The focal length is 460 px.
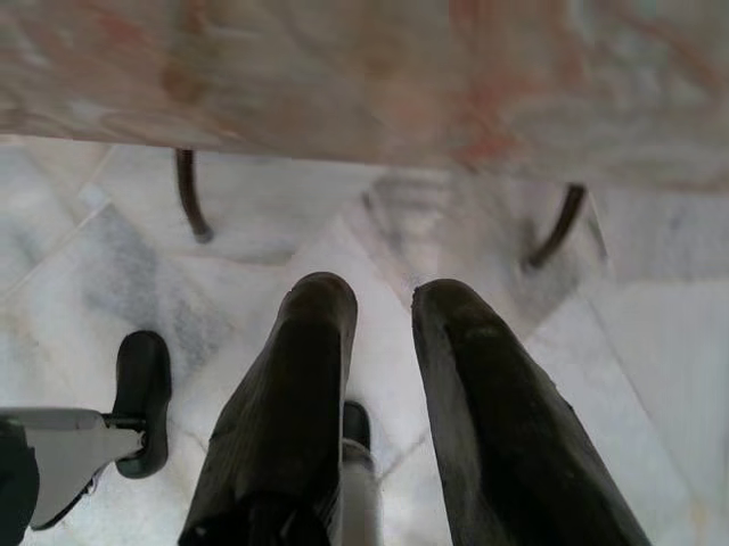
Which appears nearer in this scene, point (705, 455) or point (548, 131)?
point (548, 131)

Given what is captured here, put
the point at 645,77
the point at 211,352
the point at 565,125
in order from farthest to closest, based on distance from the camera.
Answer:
the point at 211,352
the point at 565,125
the point at 645,77

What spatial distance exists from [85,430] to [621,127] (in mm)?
554

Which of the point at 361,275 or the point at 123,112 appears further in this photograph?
the point at 361,275

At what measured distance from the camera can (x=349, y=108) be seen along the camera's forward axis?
325 mm

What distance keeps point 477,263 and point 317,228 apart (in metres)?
0.244

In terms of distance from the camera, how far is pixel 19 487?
0.366 m

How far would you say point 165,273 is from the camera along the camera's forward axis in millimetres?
664

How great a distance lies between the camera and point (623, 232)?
0.696m

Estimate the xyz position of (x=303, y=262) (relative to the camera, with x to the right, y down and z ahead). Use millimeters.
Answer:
(-86, -11, 673)

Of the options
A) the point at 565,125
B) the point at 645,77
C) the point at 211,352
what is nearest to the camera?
the point at 645,77

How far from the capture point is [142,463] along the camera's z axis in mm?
592

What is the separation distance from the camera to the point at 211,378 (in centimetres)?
65.9

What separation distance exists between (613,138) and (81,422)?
1.814 feet

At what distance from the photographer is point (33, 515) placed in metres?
0.390

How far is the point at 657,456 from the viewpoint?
0.686 m

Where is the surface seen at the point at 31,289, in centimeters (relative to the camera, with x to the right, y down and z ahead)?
(-47.6, 2.8, 65.9)

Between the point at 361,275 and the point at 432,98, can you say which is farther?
the point at 361,275

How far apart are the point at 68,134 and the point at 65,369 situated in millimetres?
406

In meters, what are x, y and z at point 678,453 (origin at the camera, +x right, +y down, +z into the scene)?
(0.475, 0.276, 0.687)

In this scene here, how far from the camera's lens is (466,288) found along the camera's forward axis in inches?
4.24

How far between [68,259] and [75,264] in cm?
1.2

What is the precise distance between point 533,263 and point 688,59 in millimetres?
453
